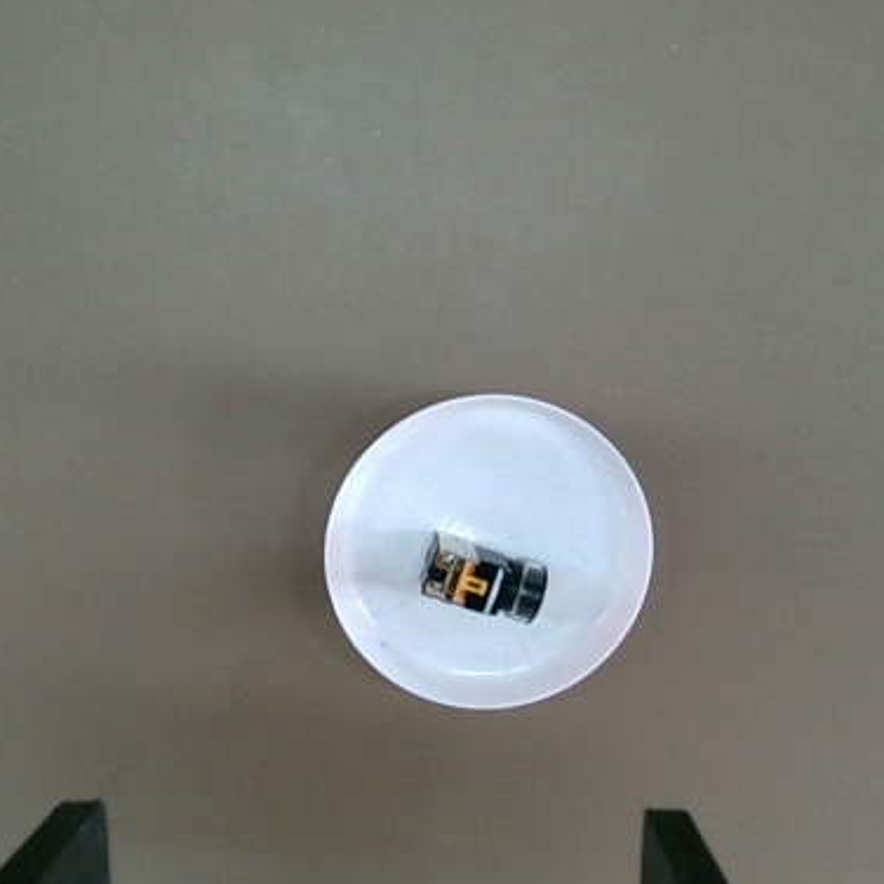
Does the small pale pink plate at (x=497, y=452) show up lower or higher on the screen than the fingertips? higher
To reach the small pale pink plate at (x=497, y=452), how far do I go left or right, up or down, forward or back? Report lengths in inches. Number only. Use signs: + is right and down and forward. (+1.7, -1.8, +13.9)
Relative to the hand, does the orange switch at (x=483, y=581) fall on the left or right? right
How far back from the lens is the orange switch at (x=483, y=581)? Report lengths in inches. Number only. 19.5
